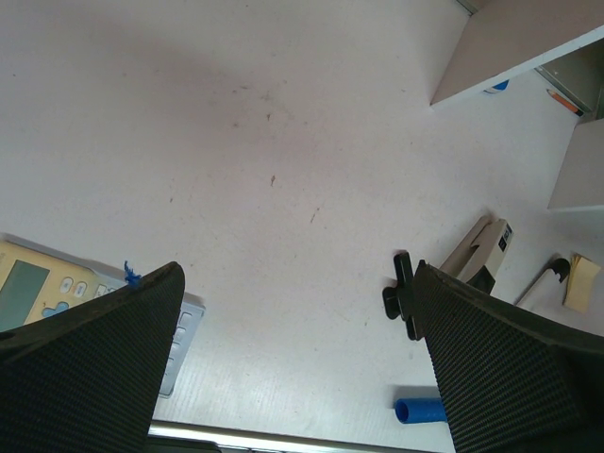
Measured from the camera, point 512,356 is 8 cm away.
The distance of point 269,42 from point 364,421 is about 41 cm.
The distance between the lens and point 531,376 is 7 cm.
The camera sees point 364,421 at a depth of 40 cm.
The range from the camera to point 490,46 is 40 cm.
The distance from the camera to point 94,387 is 9 cm.
The distance separating point 94,387 and point 531,376 is roughly 10 cm.
The estimated depth of point 523,68 from the camera is 34 cm.
